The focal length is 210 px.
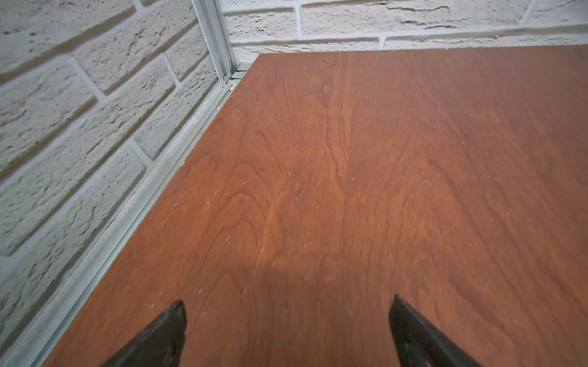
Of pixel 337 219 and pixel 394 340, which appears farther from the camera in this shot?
pixel 337 219

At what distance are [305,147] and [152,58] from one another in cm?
24.1

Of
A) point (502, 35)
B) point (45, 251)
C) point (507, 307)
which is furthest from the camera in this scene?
point (502, 35)

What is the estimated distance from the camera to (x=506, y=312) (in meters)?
0.126

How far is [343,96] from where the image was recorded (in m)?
0.287

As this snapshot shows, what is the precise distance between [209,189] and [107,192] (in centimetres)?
12.5

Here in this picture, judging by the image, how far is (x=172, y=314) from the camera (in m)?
0.083

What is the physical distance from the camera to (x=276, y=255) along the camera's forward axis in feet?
0.547

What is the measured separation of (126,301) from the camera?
0.162 metres

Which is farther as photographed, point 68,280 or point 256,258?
point 68,280

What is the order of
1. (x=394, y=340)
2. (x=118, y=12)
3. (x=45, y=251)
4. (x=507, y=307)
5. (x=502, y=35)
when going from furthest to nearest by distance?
(x=502, y=35) → (x=118, y=12) → (x=45, y=251) → (x=507, y=307) → (x=394, y=340)

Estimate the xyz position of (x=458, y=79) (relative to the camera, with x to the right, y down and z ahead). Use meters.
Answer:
(0.228, -0.139, 0.277)

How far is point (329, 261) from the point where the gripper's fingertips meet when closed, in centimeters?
7.2

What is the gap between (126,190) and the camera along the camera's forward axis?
0.257 metres

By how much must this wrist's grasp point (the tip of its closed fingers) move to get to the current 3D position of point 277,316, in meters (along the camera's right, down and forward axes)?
(-0.007, 0.030, 0.047)

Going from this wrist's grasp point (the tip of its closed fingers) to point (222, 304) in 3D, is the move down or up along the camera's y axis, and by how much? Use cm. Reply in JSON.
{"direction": "down", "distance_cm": 2.7}

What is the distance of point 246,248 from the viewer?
0.175 m

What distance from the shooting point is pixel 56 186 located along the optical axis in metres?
0.193

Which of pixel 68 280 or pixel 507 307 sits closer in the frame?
pixel 507 307

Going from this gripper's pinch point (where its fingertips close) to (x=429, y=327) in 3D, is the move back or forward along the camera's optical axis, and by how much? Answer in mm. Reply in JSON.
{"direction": "back", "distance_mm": 21}

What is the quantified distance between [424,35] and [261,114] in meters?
0.294

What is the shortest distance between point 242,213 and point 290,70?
0.267 meters

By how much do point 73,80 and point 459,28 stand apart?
50.4 centimetres

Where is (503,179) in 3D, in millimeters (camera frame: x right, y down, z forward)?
(188, -9, 181)

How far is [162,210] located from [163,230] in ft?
0.076

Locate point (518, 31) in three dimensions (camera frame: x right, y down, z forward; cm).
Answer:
(33.9, -22.0, 30.5)

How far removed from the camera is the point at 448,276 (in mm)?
142
